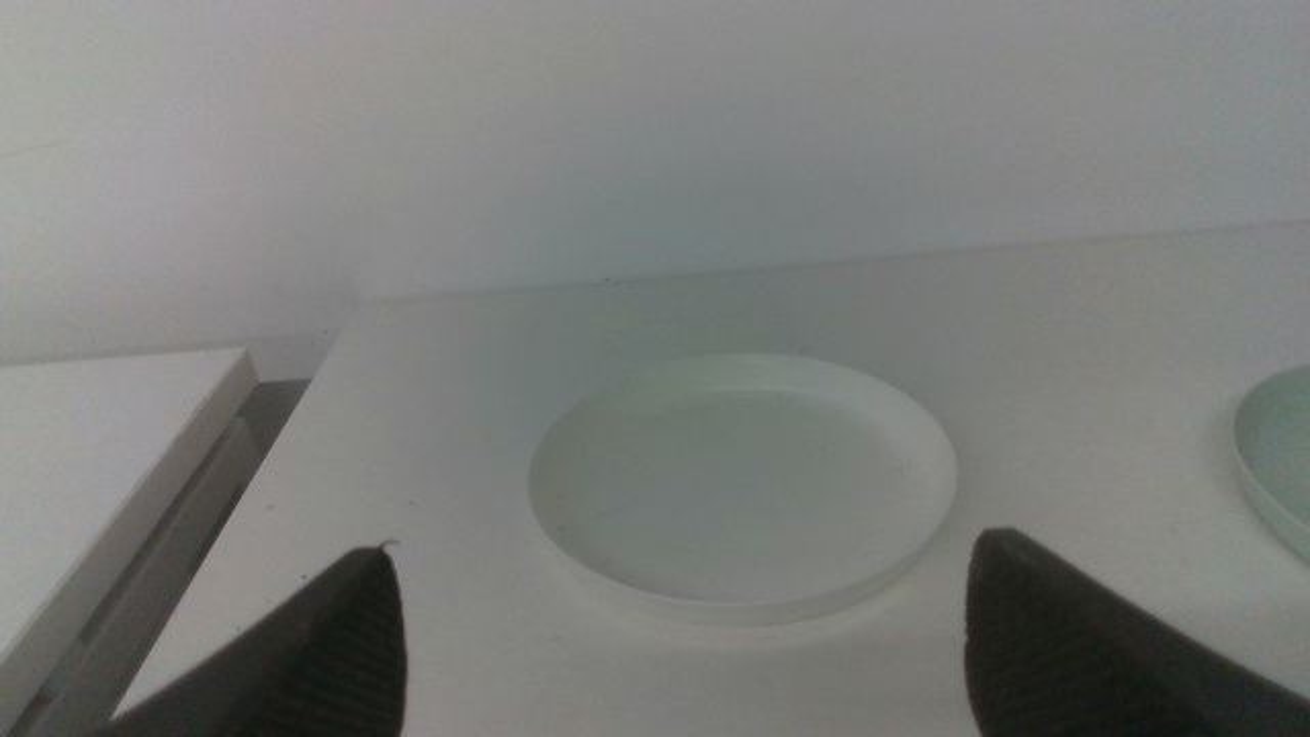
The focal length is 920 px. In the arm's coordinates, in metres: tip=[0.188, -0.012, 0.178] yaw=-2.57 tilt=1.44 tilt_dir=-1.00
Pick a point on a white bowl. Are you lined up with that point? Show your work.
White bowl: at (741, 475)
Going straight down, the gripper lands: below the image
Error right in the image ≈ 0.025 m
Error up in the image ≈ 0.250 m
Image right, in the arm's axes = (cos(yaw), sin(yaw)) = (cos(-2.57), sin(-2.57)) = (-0.841, -0.541)
Image up, in the arm's axes = (-sin(yaw), cos(yaw)) = (0.541, -0.841)
Move = error right * image right + error up * image up = 0.025 * (-0.841, -0.541) + 0.250 * (0.541, -0.841) = (0.114, -0.224) m
Goal = tip + move = (0.188, -0.012) + (0.114, -0.224) = (0.302, -0.236) m
Length of the move = sqrt(0.114^2 + (-0.224)^2) = 0.251 m
Lined up (within 0.02 m)? 0.251 >= 0.02, so no
